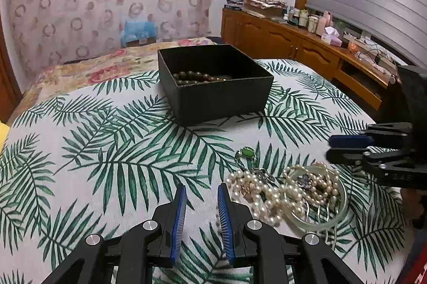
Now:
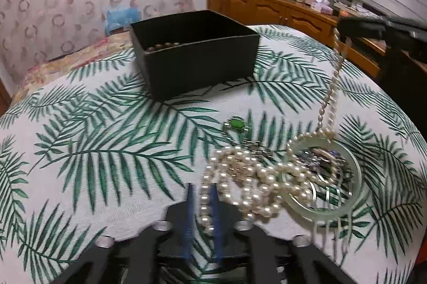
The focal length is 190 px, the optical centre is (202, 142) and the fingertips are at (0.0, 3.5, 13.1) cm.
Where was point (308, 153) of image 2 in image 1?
[305, 178]
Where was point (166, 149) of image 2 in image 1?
[188, 169]
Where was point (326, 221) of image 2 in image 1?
[316, 231]
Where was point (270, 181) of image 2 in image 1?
[274, 198]
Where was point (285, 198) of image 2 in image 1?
[284, 211]
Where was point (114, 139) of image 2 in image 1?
[143, 155]
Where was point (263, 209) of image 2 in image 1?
[268, 218]
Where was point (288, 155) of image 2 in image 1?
[287, 181]
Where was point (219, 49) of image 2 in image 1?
[239, 88]
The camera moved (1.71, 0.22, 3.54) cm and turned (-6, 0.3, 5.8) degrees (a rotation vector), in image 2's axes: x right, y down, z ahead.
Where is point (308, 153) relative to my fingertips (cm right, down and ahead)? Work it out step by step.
In image 1: (305, 178)
Lens distortion: too large to triangulate
Estimated depth ~ 14.3 cm
Right of the camera ~ 9.0 cm
Down from the camera ~ 0.9 cm
From the fingertips = (right, down, depth) - fingertips = (9.0, 0.9, 14.3) - (0.0, 3.5, 13.1) = (9.0, -2.6, 1.2) cm
If I closed now, would that point be between the fingertips? no
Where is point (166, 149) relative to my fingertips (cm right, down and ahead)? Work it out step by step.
In image 1: (188, 169)
Lens distortion: small
Without the rotation = (188, 169) rotated by (6, -0.3, -5.8) degrees = (189, 150)
Disparity in x = 189 - 166 = 23 px
Pixels from centre = 189 - 202 = -13 px
Depth = (focal length * move right - pixels from centre * move ahead) / disparity = (190 * 1.71 - (-13) * 3.54) / 23 = (324.9 - (-46.02)) / 23 = 370.92 / 23 = 16.1 cm
Right of the camera = (x - centre x) * depth / focal length = (166 - 202) * 16.1 / 190 = -3.1 cm
Down from the camera = (y - centre y) * depth / focal length = (149 - 142) * 16.1 / 190 = 0.6 cm
From the fingertips = (right, down, depth) - fingertips = (-3.1, 0.6, 16.1) - (0.0, 3.5, 13.1) = (-3.1, -2.9, 3.0) cm
If I closed now, would that point be between the fingertips? no
